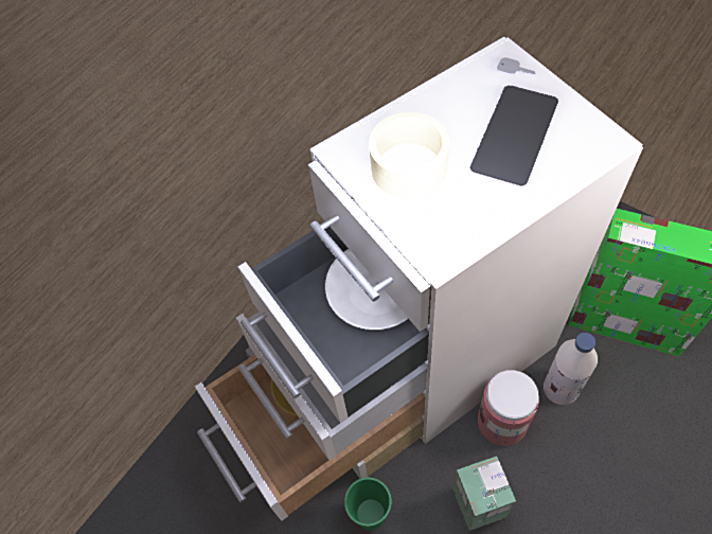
From the viewpoint, the cup located at <368, 502> is farther than the spot at <457, 114> by approximately 0.32 m.
Looking at the box located at <483, 493> and the spot at <617, 330>, the one further back is the spot at <617, 330>.
From where the picture was taken, the jar located at <508, 407> is about 1.12 m away.
Relative to the camera, the spot at <154, 486> sits at a depth of 1.24 m.
Along the camera's viewing axis, the spot at <639, 200> is 2.39 m out.
From where the picture was taken, the spot at <59, 380> is about 2.18 m away.
From the look of it, the spot at <60, 202> is 2.54 m from the camera.
